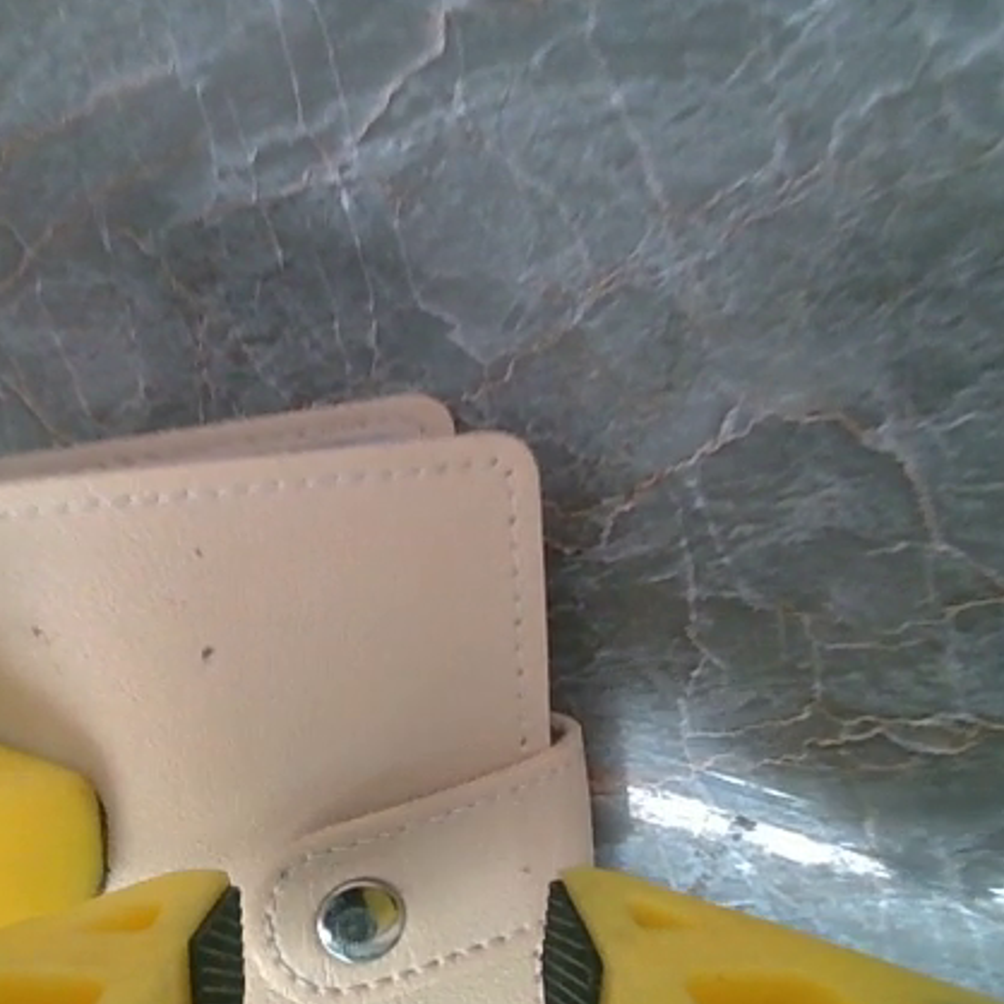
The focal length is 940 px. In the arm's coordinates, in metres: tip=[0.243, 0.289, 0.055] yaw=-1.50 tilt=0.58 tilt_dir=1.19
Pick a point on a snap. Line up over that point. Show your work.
Snap: at (361, 921)
Where the gripper would land: (437, 865)
Gap right in the picture ≈ -0.007 m
Gap up in the picture ≈ -0.006 m
Picture right, in the arm's axes = (cos(yaw), sin(yaw)) = (cos(-1.50), sin(-1.50)) = (0.071, -0.997)
Picture up, in the arm's axes = (-sin(yaw), cos(yaw)) = (0.997, 0.071)
Move = gap right × picture right + gap up × picture up = -0.007 × (0.071, -0.997) + (-0.006) × (0.997, 0.071) = (-0.006, 0.007) m
New position = tip + move = (0.243, 0.289) + (-0.006, 0.007) = (0.237, 0.296) m
Distance to move = √((-0.006)² + 0.007²) = 0.009 m
Lined up before the move (within 0.02 m)? 0.009 < 0.02, so yes
